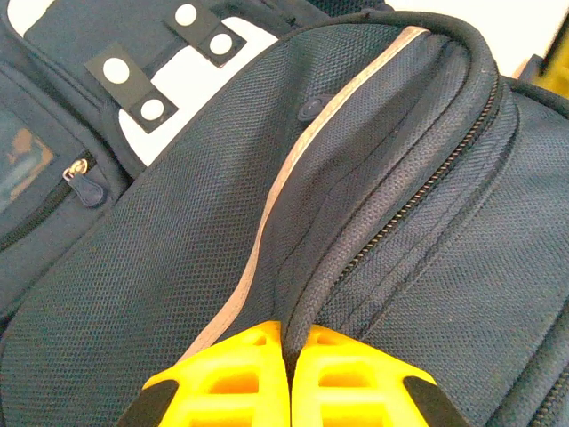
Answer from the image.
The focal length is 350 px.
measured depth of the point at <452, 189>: 97 mm.
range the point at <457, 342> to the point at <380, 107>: 72 mm.
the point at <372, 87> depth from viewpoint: 113 mm.
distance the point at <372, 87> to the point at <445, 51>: 24 mm.
